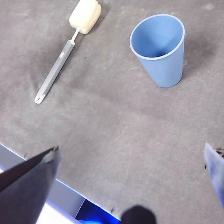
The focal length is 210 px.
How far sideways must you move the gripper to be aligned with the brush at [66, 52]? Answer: 16.0 centimetres left or so.
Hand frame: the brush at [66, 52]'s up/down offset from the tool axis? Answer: 2.3 centimetres up.
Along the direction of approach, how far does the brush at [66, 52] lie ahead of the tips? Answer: Something like 39.9 centimetres.
